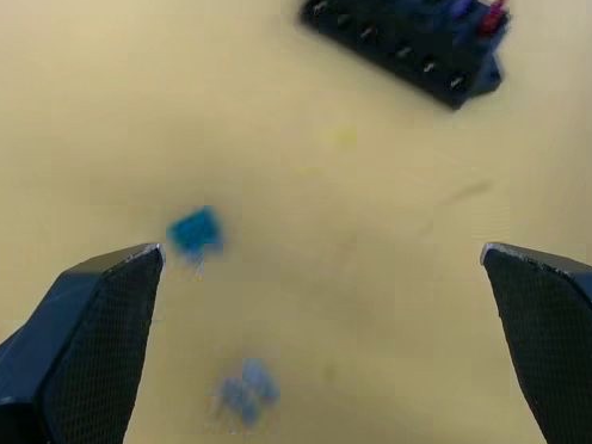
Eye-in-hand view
> Which object lies further away from the lens, the spot at pixel (258, 423) or the spot at pixel (135, 263)?
spot at pixel (258, 423)
> Which object lies further away from the lens, the spot at pixel (584, 387) or the spot at pixel (155, 287)?
spot at pixel (155, 287)
> Looking at this photo, what's the depth of the spot at pixel (581, 388)? Give it in cm. Digits only.
7.2
> How far is the spot at pixel (110, 333) from me, looking through this camera? Give it in cm. Digits only.
7.2
> For this image, determine the depth of the spot at pixel (547, 331). Give it in cm. Digits only.
8.1
